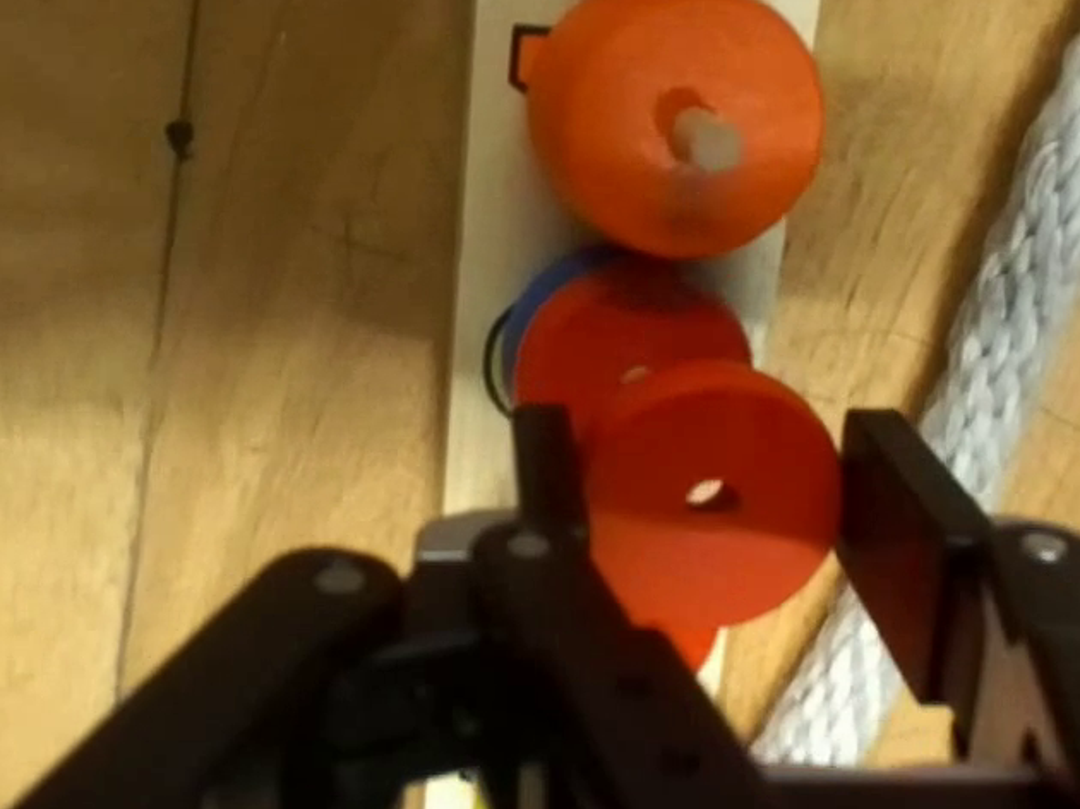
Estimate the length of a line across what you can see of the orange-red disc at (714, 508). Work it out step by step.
Actual span ≈ 3.6 cm
Opposite edges: (702, 362), (724, 627)
Apparent span = sqrt((724 - 702)^2 + (627 - 362)^2) = 266 px
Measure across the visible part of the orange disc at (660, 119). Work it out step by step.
Actual span ≈ 4.1 cm
Opposite edges: (528, 119), (822, 119)
Apparent span = 822 - 528 = 294 px
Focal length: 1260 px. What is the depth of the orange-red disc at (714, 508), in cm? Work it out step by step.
Depth = focal length * actual span / apparent span = 1260 * 3.6 / 266 = 17.1 cm
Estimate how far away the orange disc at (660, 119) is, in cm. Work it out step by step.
Depth = focal length * actual span / apparent span = 1260 * 4.1 / 294 = 17.6 cm
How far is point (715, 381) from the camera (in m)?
0.16
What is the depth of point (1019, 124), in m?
0.21
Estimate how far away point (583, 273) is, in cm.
19.6
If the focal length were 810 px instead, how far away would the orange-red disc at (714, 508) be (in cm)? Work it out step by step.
Depth = focal length * actual span / apparent span = 810 * 3.6 / 266 = 11.0 cm
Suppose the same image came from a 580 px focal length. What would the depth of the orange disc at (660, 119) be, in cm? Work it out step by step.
Depth = focal length * actual span / apparent span = 580 * 4.1 / 294 = 8.1 cm
